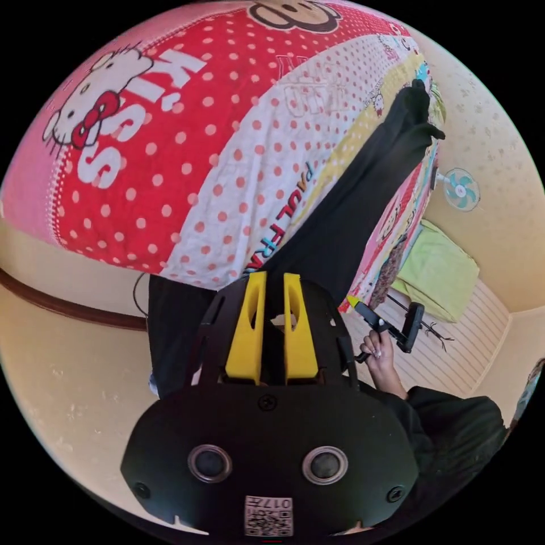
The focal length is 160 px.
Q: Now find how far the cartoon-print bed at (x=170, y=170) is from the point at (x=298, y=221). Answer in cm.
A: Around 14.5 cm.
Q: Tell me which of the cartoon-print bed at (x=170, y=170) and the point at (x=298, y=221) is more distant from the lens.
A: Looks like the point at (x=298, y=221).
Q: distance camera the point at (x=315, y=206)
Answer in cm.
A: Its depth is about 19.2 cm.
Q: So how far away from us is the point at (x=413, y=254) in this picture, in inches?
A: About 56.5 in.
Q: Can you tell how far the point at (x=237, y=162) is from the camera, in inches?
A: It's roughly 4.1 in from the lens.
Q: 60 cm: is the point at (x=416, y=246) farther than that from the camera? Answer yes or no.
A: yes
